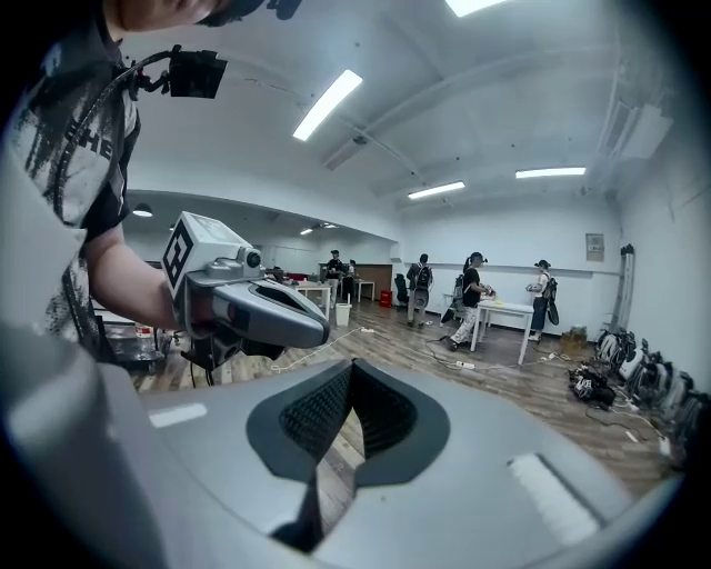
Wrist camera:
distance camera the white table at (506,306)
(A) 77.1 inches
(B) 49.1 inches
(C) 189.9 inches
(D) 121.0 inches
(A) 77.1 inches
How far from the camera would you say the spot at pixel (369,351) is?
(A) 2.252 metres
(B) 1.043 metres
(A) 2.252 metres
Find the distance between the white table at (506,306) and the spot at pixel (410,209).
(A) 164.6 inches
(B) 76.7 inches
(A) 164.6 inches
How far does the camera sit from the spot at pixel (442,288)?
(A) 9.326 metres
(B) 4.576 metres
(B) 4.576 metres
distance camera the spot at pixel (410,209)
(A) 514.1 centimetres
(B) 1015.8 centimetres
(A) 514.1 centimetres
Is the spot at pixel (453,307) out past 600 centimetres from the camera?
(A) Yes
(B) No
(B) No
